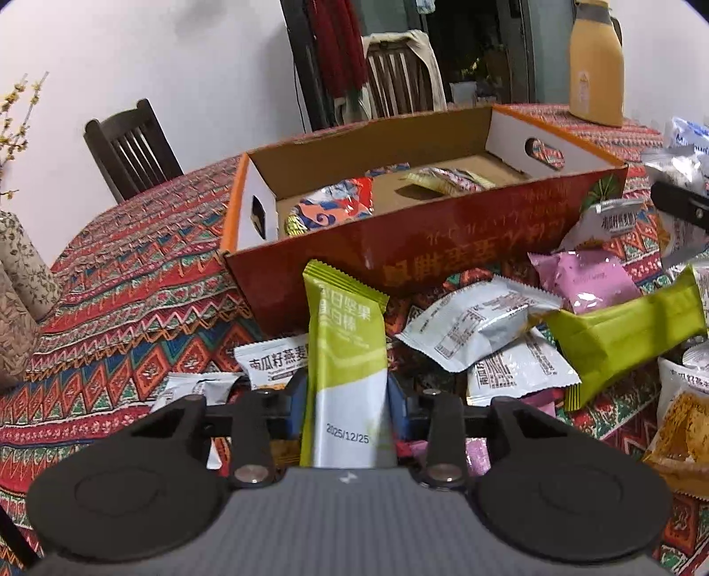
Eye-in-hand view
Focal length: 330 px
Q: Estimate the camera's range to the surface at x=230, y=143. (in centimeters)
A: About 169.0 cm.
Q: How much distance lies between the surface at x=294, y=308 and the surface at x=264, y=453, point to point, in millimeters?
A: ~147 mm
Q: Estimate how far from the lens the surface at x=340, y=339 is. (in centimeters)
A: About 15.3 cm from the camera.
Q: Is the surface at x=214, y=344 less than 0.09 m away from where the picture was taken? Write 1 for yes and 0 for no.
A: 0
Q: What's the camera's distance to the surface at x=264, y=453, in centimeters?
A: The camera is 6.7 cm from the surface at x=264, y=453.
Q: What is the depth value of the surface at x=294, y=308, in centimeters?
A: Around 21.1 cm.
